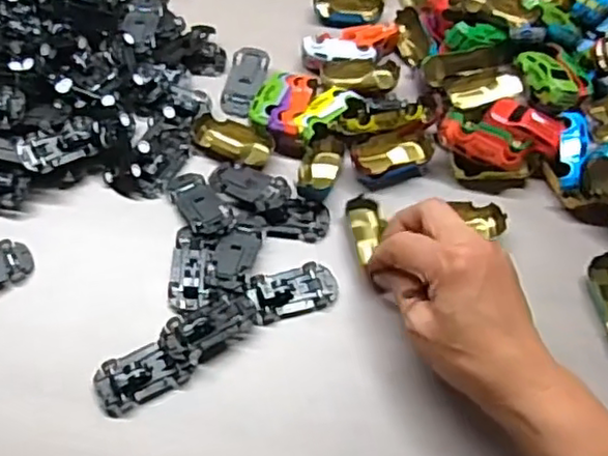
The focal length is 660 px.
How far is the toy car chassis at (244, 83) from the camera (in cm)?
55.5
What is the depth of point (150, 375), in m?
0.41
